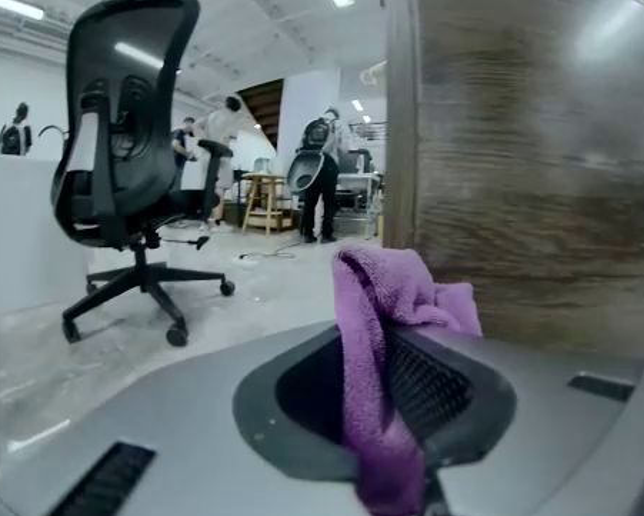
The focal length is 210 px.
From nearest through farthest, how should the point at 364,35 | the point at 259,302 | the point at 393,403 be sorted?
the point at 393,403, the point at 259,302, the point at 364,35

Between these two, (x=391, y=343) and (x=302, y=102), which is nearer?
(x=391, y=343)

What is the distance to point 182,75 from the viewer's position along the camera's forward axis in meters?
2.843

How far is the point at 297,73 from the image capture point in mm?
3004

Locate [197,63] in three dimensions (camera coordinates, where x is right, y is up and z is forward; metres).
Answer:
(-2.262, 3.057, 2.544)

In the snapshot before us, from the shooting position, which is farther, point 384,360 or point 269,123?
point 269,123

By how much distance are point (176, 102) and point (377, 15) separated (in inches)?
163.26

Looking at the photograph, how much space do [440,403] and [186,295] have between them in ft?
3.709

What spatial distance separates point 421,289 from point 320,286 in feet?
3.443

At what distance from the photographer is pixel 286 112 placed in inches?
122.40

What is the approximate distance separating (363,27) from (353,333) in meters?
3.558

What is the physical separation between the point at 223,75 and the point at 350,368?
4.745 metres

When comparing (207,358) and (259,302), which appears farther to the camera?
(259,302)

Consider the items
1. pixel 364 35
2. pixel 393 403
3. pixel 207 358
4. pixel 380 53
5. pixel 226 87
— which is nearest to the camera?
pixel 207 358

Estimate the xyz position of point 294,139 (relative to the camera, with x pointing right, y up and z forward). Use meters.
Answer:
(-0.495, 1.895, 3.183)

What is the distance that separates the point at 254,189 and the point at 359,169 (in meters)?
1.432

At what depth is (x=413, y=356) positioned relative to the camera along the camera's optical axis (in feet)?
0.269

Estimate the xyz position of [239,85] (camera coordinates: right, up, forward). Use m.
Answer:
(-1.768, 3.235, 3.326)

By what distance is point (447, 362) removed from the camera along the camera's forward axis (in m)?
0.065

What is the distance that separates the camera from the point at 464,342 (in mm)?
70

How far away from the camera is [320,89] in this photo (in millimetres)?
2587

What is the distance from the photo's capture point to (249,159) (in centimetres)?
416.7

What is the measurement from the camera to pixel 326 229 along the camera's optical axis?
238.4cm
